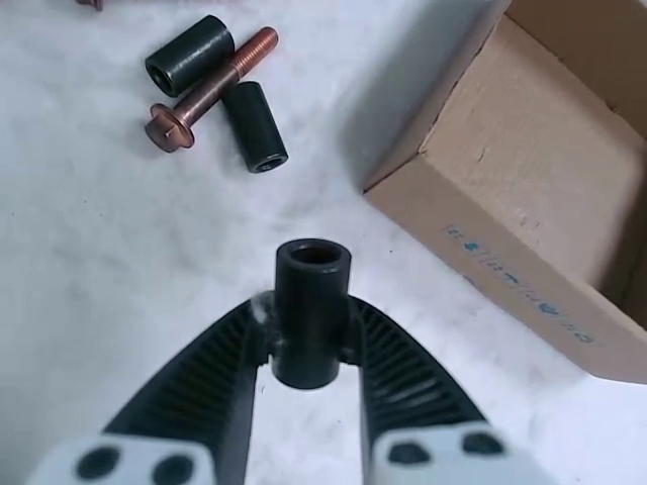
[request] i need the depth for the spot at x=52, y=322
[centimetres] A rough figure will do.
[reply] The distance from the camera to the spot at x=52, y=322 is 16 cm.
[request] is the spot at x=554, y=393 nearer to camera compared to the spot at x=161, y=397
[reply] No.
[request] From the camera, how far is the spot at x=118, y=56? [centimetres] A rough figure will do.
[reply] The z-distance from the camera to the spot at x=118, y=56 is 19 cm.
[request] Estimate the distance from the camera to the spot at x=144, y=235. [centimetres] A rough figure will do.
[reply] The z-distance from the camera to the spot at x=144, y=235 is 17 cm.
[request] How far back from the lens is the spot at x=256, y=193? [centimetres] A rough figure will do.
[reply] The scene depth at the spot at x=256, y=193 is 19 cm.
[request] The spot at x=114, y=218 is how far from the camera? [centimetres] A rough figure will do.
[reply] From the viewpoint of this photo, the spot at x=114, y=218 is 17 cm away.
